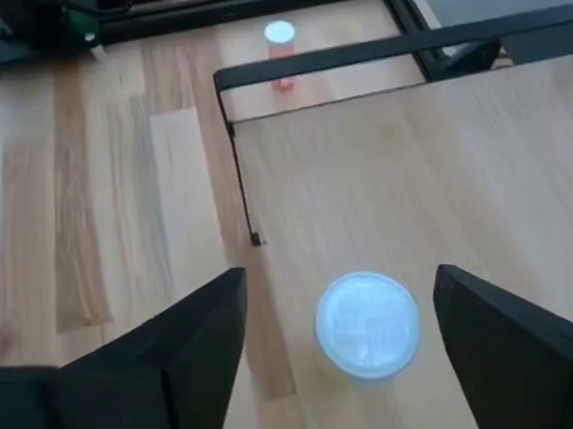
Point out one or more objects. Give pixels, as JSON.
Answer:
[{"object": "pink bottle", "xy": [278, 53]}, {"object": "white cap", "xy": [366, 323]}]

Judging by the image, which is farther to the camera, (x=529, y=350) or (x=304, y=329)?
(x=304, y=329)

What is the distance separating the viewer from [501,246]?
17.0cm

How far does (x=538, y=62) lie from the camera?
0.702ft

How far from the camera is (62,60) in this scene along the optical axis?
42.6 cm

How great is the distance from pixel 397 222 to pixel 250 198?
6.5cm

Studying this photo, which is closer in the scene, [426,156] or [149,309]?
[426,156]

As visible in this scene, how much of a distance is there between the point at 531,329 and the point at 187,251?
291 millimetres

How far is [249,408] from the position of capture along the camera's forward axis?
0.282m

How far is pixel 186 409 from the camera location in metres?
0.067

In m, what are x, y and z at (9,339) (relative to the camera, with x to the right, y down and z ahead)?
(-0.203, 0.092, 0.307)

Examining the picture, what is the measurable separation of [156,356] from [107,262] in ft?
0.971

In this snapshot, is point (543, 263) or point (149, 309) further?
point (149, 309)

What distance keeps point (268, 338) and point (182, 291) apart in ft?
0.249

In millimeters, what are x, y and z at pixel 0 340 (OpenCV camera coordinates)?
(-209, 92, 307)

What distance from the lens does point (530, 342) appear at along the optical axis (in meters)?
0.066

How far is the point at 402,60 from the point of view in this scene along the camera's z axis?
41.4cm

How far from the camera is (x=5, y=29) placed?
1.329ft
